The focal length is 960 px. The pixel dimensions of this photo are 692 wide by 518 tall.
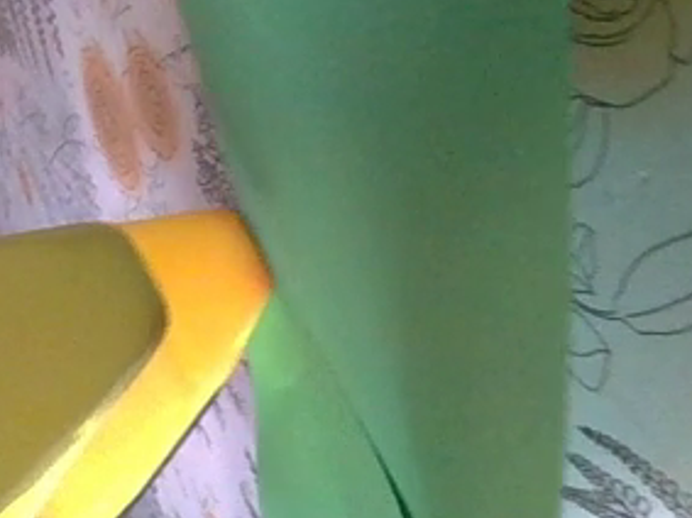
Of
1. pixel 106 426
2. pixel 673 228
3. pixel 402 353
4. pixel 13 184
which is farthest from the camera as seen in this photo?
pixel 13 184

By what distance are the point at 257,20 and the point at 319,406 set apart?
61 mm

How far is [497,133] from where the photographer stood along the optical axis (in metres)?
0.086

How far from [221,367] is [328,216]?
4.3 cm

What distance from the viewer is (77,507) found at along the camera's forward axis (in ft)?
0.508

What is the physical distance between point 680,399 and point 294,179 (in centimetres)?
5.7

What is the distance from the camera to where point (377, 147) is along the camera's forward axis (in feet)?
0.335

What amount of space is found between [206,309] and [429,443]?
0.050 m

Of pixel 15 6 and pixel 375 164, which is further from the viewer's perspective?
pixel 15 6

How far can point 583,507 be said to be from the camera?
0.115 meters

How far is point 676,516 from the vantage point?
0.100m

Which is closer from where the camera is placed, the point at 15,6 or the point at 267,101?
the point at 267,101

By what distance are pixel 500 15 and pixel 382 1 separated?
1.6 centimetres

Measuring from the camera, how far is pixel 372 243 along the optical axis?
110 millimetres

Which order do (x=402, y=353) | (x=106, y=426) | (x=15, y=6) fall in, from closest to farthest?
(x=402, y=353), (x=106, y=426), (x=15, y=6)

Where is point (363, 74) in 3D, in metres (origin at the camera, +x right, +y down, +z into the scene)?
(0.002, -0.020, 0.100)

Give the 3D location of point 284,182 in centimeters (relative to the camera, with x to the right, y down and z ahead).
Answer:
(-0.8, -1.1, 13.1)

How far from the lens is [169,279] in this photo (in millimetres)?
143

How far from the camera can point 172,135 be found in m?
0.210

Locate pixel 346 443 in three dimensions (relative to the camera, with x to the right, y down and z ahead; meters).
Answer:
(0.000, 0.027, 0.142)

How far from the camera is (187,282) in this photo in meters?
0.144

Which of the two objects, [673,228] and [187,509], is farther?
[187,509]
